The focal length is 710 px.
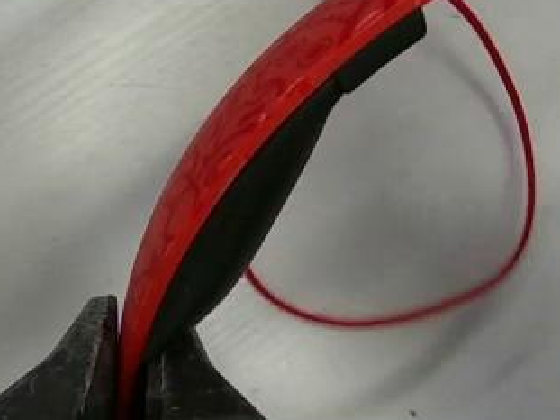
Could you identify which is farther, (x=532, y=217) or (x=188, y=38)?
(x=532, y=217)

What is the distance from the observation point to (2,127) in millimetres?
232

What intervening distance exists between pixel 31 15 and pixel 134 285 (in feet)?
0.506

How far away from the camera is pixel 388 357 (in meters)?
0.278

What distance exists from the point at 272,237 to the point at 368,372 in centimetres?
6.5

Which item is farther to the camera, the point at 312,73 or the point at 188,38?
the point at 188,38

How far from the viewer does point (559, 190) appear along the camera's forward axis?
0.292 meters

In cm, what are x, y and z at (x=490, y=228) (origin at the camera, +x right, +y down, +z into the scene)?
(7.9, 0.7, 28.6)

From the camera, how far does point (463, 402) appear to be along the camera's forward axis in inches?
11.34

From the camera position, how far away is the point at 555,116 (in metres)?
0.289

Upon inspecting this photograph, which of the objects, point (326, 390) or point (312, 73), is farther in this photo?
point (326, 390)

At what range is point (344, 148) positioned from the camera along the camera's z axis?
0.267 meters

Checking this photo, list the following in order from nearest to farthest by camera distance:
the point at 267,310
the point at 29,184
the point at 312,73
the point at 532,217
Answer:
1. the point at 312,73
2. the point at 29,184
3. the point at 267,310
4. the point at 532,217

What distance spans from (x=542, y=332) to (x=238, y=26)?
16.9 cm

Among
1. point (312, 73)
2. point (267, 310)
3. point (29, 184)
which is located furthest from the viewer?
point (267, 310)

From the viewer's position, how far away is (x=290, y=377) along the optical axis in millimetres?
268

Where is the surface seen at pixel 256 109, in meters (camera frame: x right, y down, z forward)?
(-0.004, -0.015, 0.105)

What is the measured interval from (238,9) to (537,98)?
0.120 metres

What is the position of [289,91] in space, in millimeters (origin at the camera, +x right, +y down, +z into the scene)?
(1, -17, 103)

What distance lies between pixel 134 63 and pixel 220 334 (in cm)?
10.2

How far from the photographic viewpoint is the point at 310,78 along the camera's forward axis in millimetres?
103

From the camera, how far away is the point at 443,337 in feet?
0.931

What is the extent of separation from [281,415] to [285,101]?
0.621 feet
